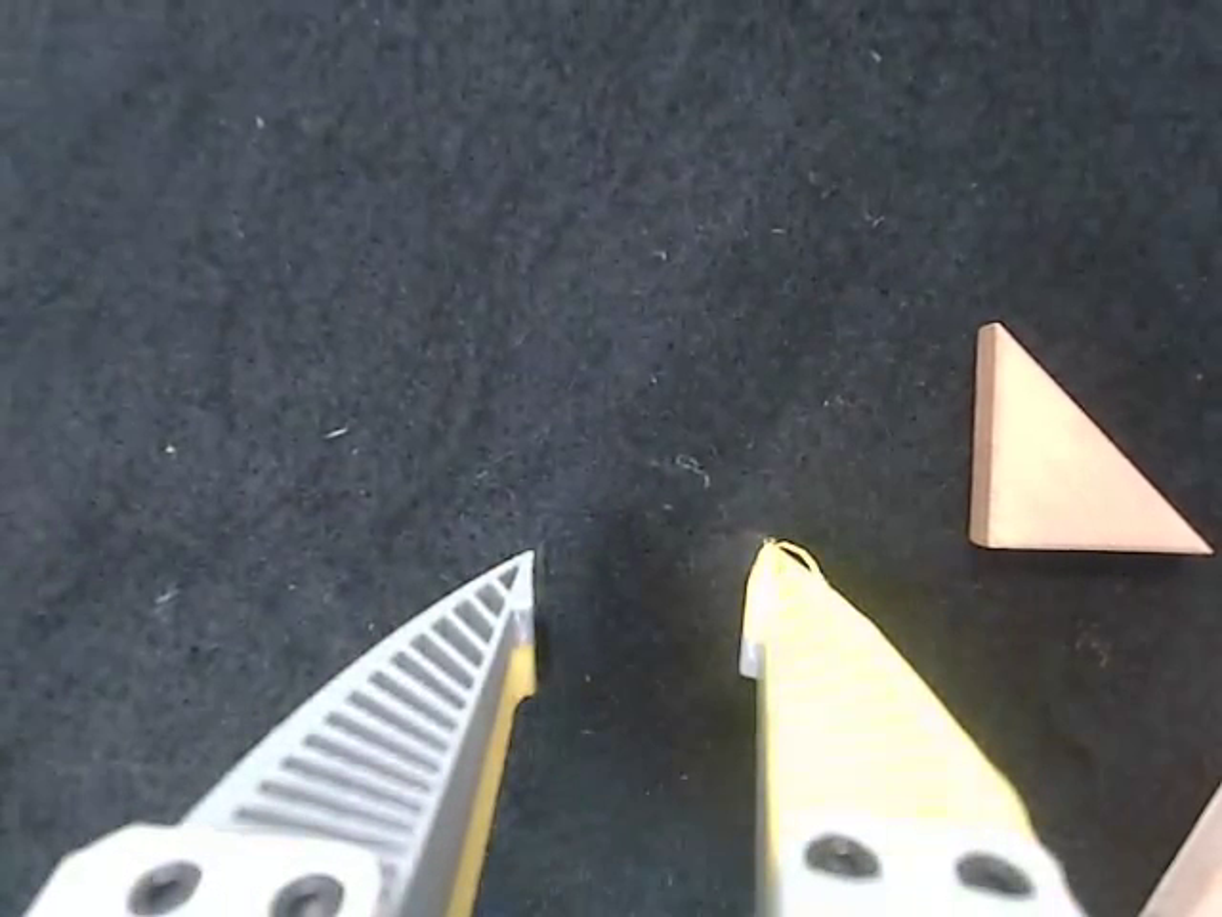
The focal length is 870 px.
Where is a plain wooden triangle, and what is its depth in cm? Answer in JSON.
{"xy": [1054, 486], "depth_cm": 13.8}
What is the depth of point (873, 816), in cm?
7.9
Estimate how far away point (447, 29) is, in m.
0.14
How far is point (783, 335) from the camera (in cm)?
14.2
